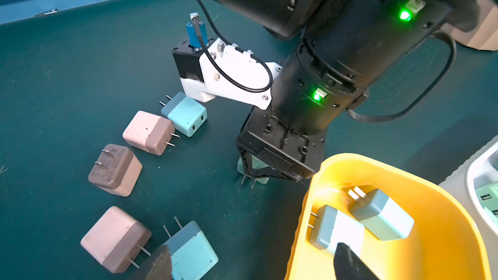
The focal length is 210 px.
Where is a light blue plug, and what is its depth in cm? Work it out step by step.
Pixel: (192, 255)
Opposite edges: (173, 235), (202, 276)
Size in pixels = √((202 − 173)² + (276 − 235)²) = 50 px
Actual size ≈ 4.3 cm
Depth = focal length × actual size ÷ size in pixels = 210 × 4.3 ÷ 50 = 18.1 cm
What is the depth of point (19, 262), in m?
0.20
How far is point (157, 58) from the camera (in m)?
0.33
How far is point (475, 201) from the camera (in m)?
0.20
